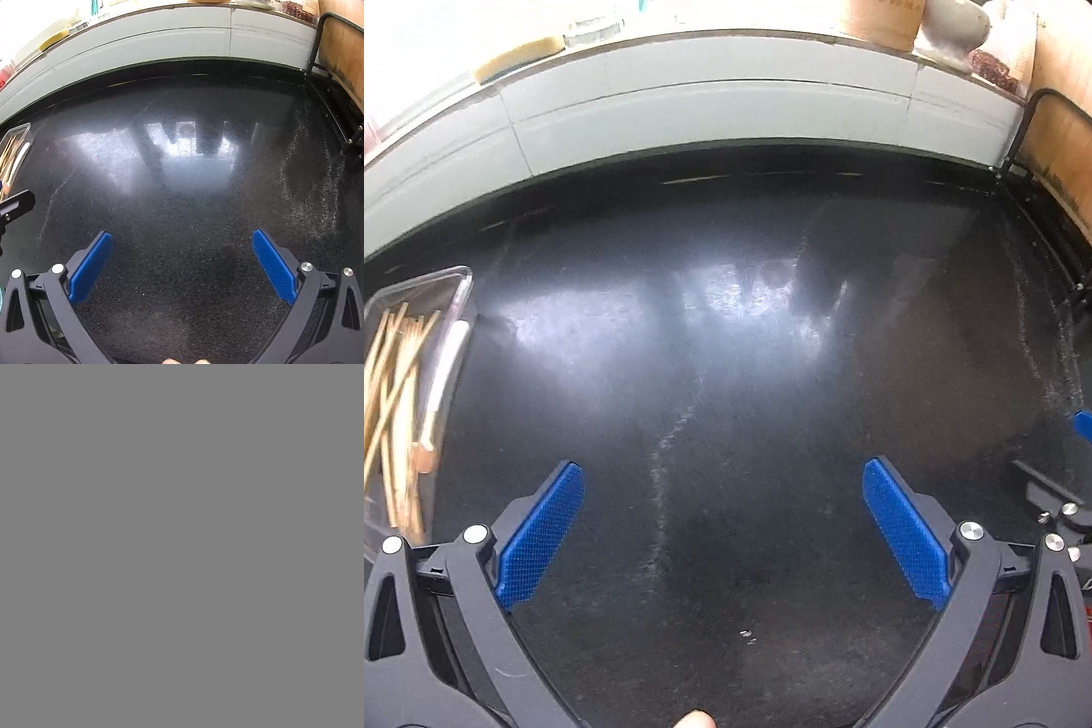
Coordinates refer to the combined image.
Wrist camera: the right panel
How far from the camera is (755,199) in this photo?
33.4 centimetres

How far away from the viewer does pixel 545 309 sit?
0.273 meters

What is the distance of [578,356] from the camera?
250 millimetres

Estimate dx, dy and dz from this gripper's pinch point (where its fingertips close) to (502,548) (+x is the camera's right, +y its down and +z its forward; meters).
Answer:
(-0.049, 0.007, -0.070)

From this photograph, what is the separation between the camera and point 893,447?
21.7 centimetres

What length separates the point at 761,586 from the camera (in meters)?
0.177

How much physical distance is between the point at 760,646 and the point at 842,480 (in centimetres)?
12.1

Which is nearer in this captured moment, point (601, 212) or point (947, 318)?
point (947, 318)

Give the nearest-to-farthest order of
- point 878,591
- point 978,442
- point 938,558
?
point 938,558
point 878,591
point 978,442

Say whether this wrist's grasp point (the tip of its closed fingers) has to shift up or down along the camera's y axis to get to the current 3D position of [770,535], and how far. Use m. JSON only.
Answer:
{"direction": "down", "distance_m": 0.068}

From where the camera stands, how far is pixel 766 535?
7.58 inches

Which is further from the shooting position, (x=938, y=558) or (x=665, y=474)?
(x=665, y=474)

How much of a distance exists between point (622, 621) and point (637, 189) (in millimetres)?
404

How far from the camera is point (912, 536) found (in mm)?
74

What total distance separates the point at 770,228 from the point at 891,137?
229 millimetres

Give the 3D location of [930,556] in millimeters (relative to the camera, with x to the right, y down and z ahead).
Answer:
(49, 46, 63)

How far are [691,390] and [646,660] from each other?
190mm

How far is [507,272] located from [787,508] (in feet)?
1.112

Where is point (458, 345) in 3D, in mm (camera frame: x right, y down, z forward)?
(-244, -18, 242)

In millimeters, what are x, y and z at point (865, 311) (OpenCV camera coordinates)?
(114, -44, 269)

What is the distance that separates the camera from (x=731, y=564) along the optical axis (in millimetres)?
184

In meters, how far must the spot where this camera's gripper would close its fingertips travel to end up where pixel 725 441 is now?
0.092

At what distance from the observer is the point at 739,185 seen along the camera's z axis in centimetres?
34.4

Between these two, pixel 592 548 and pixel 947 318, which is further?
pixel 947 318

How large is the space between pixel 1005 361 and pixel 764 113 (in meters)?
0.354

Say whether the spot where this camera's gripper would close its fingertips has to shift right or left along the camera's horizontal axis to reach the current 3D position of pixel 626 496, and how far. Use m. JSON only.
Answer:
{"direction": "left", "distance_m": 0.061}

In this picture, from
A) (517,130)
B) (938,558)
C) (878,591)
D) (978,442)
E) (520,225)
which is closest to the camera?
(938,558)
